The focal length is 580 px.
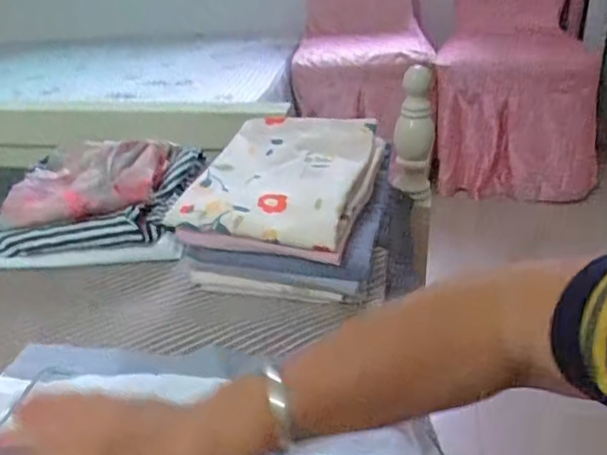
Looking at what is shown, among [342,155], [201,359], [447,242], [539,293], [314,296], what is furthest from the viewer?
[447,242]

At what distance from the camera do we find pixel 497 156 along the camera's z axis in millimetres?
1836

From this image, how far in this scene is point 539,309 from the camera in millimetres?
364

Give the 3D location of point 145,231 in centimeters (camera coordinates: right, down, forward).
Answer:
(-18.3, 0.5, 66.6)

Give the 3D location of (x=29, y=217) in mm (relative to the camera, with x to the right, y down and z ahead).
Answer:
(-326, -11, 682)

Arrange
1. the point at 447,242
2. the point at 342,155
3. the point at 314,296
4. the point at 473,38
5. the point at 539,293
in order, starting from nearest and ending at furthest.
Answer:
the point at 539,293 < the point at 314,296 < the point at 342,155 < the point at 447,242 < the point at 473,38

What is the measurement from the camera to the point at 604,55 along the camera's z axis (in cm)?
172.8

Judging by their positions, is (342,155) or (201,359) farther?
(342,155)

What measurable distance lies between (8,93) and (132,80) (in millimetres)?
384

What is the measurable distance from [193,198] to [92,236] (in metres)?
0.152

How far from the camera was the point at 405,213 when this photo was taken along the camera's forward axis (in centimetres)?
86.3

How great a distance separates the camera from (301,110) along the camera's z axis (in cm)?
193.1

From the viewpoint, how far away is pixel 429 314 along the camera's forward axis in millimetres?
369

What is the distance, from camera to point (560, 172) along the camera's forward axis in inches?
77.45

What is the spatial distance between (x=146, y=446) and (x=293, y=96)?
1661 mm

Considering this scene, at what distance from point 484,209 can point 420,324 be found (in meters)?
1.254

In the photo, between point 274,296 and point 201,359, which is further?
point 274,296

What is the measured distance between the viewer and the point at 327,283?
0.592 metres

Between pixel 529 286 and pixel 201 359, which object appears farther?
pixel 201 359

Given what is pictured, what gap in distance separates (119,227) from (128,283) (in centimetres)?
6.5

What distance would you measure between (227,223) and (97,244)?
0.194 metres

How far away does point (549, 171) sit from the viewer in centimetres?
196.6

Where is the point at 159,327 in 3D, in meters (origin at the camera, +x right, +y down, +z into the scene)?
(-0.157, 0.109, 0.625)
